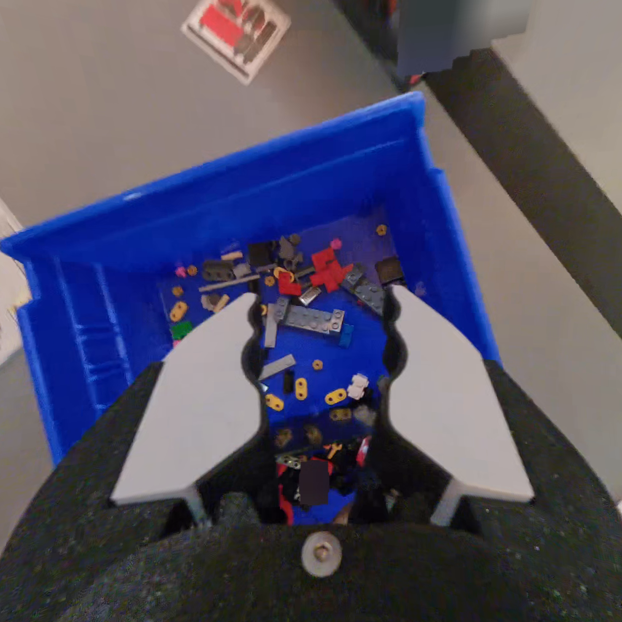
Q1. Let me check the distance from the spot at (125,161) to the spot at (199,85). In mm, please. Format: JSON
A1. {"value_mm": 81}

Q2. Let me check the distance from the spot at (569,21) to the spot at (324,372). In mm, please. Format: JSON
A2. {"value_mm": 285}

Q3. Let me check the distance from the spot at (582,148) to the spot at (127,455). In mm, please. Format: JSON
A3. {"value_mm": 298}

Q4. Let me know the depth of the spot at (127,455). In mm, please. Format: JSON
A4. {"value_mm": 69}

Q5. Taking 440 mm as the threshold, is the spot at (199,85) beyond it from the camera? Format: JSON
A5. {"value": false}

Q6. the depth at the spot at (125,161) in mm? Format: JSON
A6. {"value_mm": 275}

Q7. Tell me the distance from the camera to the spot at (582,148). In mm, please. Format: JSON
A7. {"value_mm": 219}

